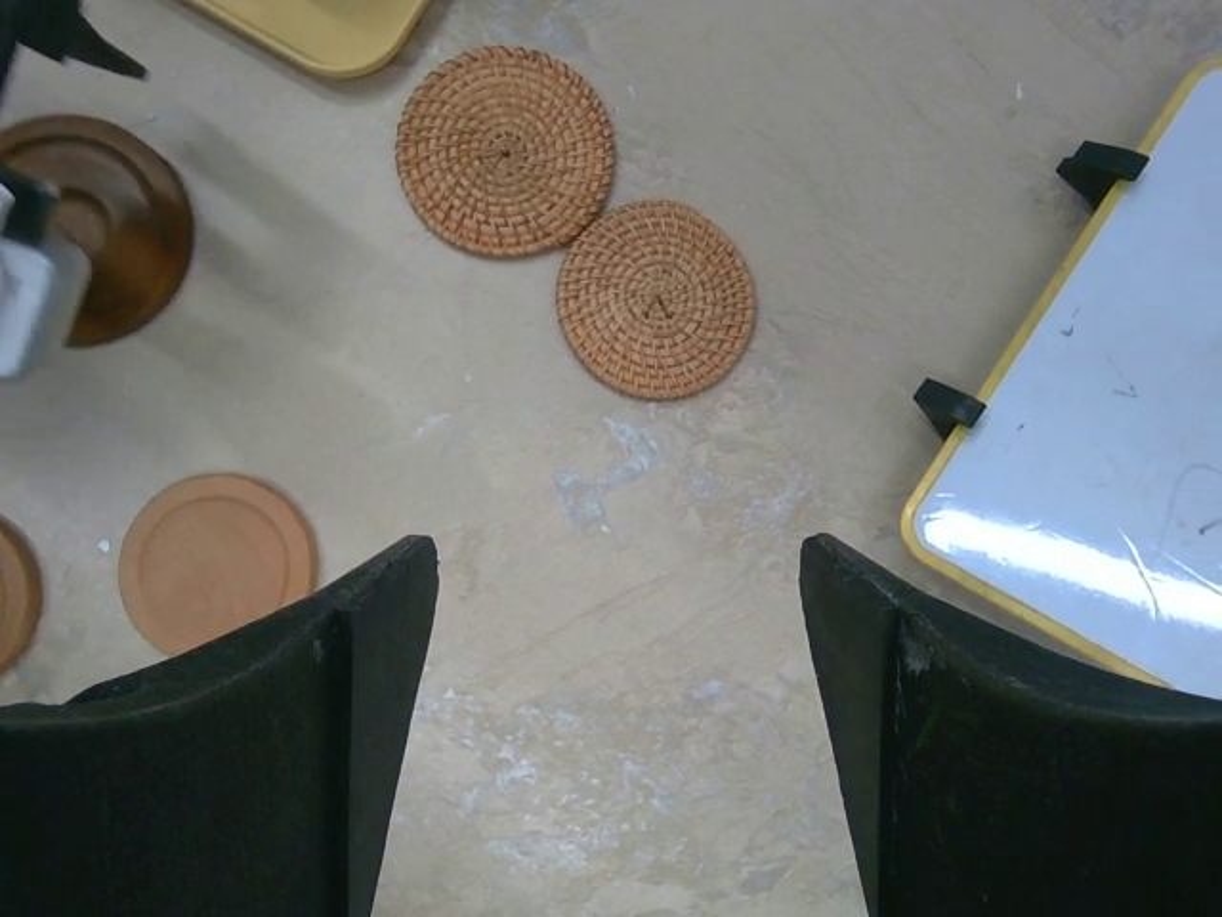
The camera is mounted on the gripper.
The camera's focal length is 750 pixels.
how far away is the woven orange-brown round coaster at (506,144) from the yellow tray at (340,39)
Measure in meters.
0.098 m
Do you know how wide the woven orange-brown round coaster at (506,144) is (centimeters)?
10.8 cm
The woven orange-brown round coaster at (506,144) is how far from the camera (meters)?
0.372 m
